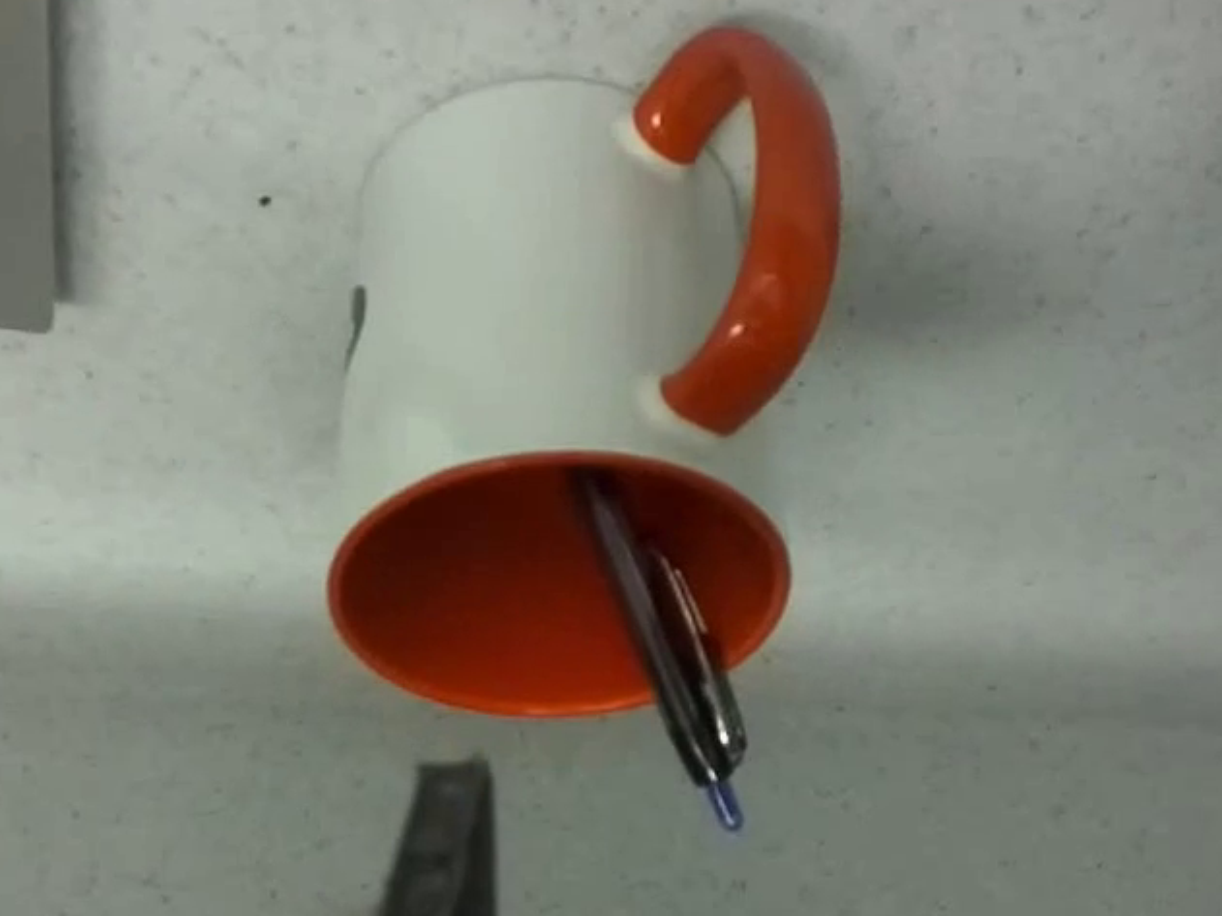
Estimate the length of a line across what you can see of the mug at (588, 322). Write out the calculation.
Actual span ≈ 12.3 cm
Endpoints: (549, 715), (613, 87)
Span in pixels = √((613 - 549)² + (715 - 87)²) = 631 px
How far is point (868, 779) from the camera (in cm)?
47.4
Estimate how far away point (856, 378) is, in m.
0.349
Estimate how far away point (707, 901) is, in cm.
44.2
